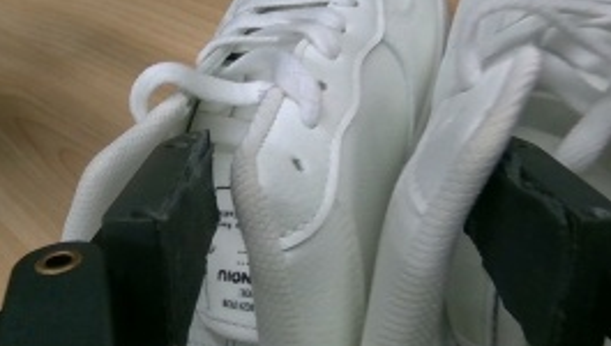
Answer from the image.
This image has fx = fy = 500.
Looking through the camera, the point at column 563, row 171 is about 8.3 centimetres away.
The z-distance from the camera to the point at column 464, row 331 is 14.4 centimetres.
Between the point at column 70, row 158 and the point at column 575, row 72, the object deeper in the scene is the point at column 70, row 158.
